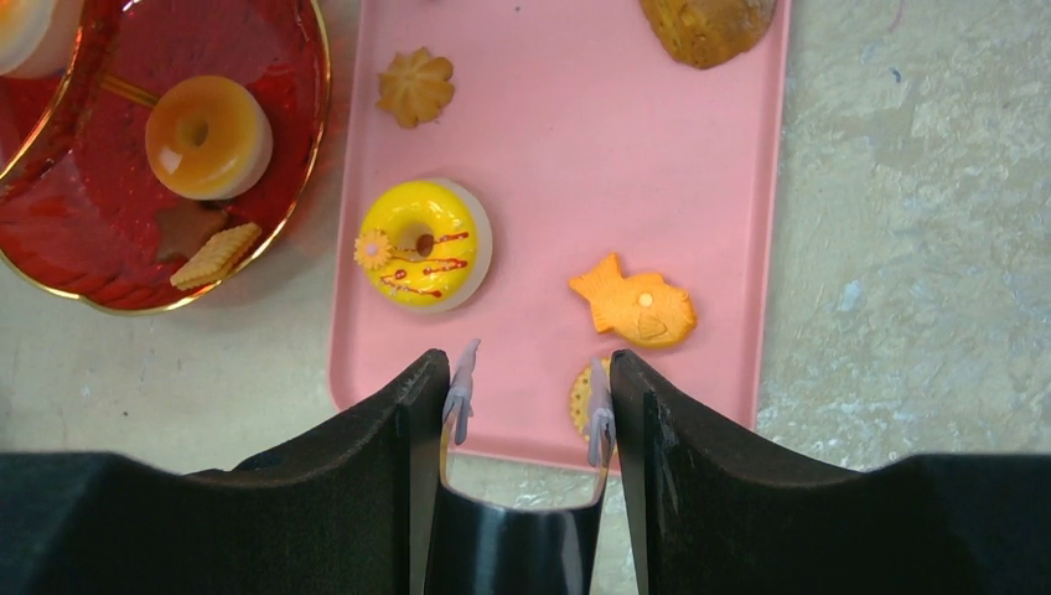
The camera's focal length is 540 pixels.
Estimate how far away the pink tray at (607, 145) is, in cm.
28.1
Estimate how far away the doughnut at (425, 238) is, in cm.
26.4
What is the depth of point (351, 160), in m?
0.294
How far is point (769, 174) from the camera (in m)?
0.253
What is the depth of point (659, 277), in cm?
25.9
